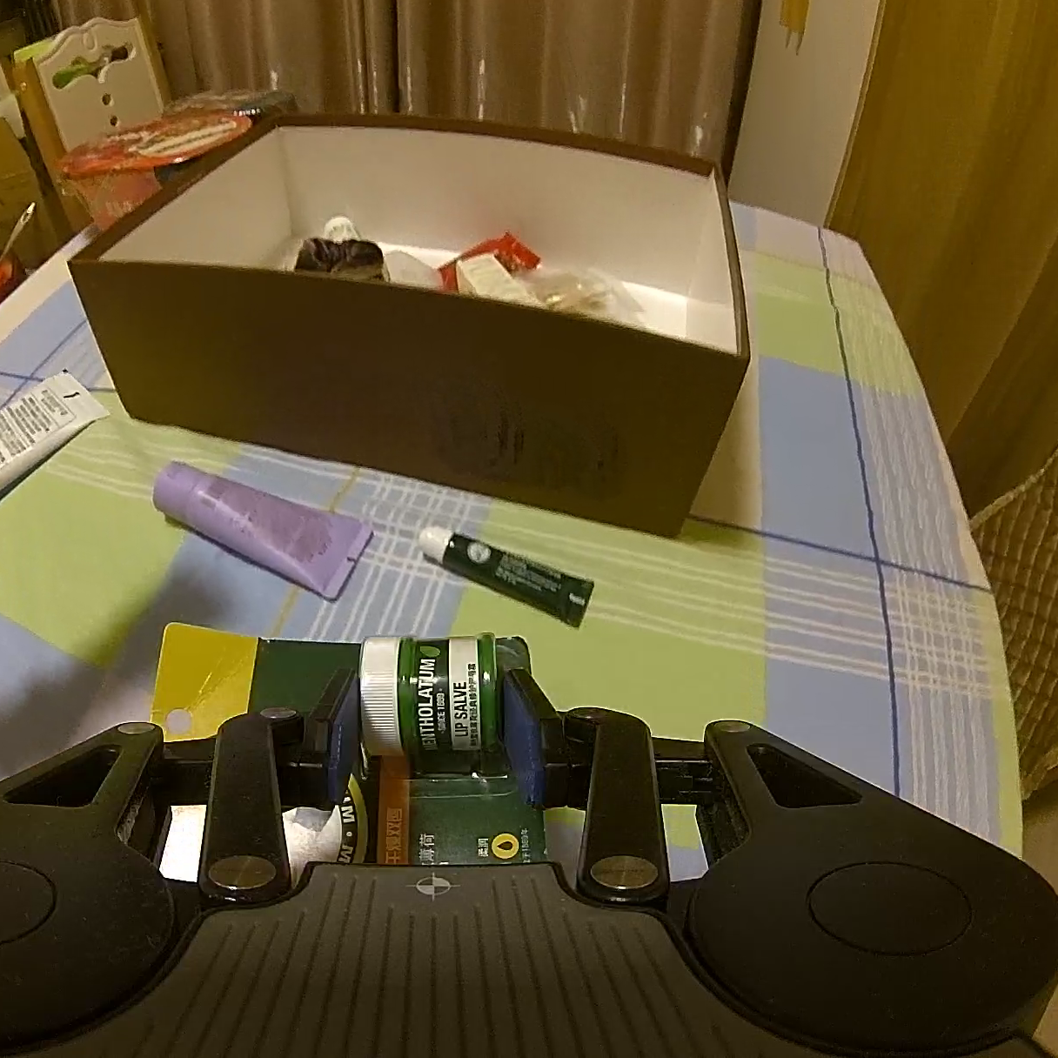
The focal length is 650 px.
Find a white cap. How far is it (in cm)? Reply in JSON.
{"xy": [378, 651], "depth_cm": 14.3}
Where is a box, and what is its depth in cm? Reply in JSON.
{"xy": [576, 415], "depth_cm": 27.5}
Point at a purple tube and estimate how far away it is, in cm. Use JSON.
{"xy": [305, 545], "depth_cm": 30.3}
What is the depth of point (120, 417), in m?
0.382
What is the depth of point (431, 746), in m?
0.138
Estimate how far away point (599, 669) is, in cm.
27.3
